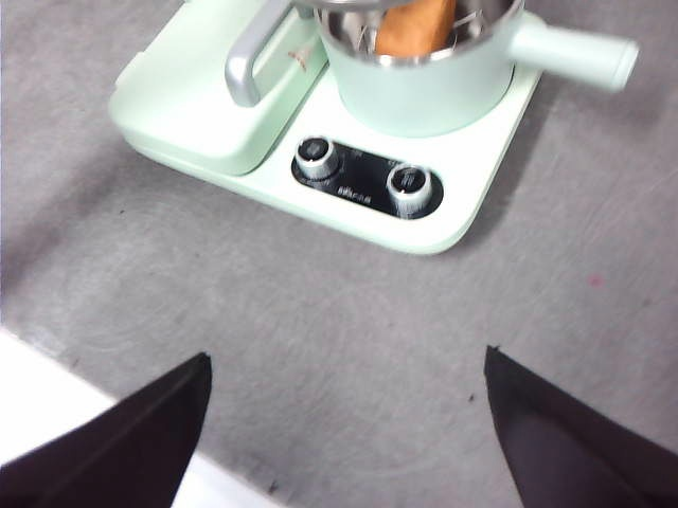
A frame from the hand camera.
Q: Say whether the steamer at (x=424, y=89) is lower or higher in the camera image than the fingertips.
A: The steamer at (x=424, y=89) is higher in the camera image.
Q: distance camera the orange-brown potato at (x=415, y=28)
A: Maybe 0.357 m.
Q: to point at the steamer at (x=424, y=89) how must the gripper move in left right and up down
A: About 0.055 m to the right and 0.057 m up.
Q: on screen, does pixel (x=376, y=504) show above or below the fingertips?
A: In the photo, pixel (x=376, y=504) is below the fingertips.
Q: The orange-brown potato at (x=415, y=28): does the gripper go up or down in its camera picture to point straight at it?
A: Up, as the camera sees it.
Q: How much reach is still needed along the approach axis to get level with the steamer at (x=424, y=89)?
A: Something like 0.263 m.
